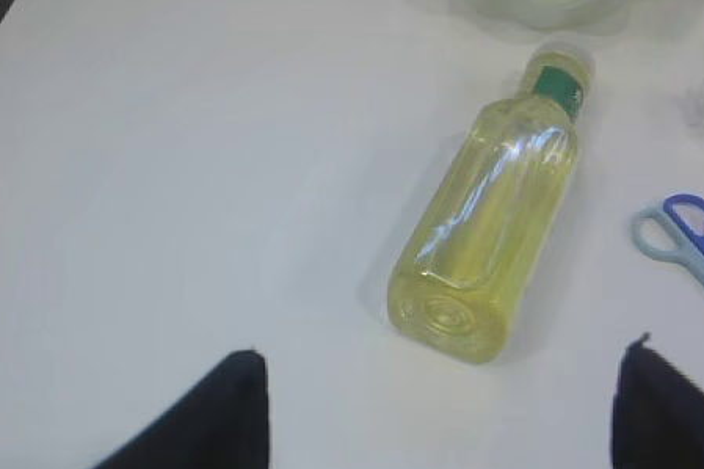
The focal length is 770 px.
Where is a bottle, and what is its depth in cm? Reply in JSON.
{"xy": [474, 248], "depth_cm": 35.8}
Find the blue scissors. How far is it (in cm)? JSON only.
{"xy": [696, 251], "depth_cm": 43.0}
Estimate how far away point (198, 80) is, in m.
0.497
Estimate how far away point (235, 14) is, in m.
0.540
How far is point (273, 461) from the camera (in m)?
0.348
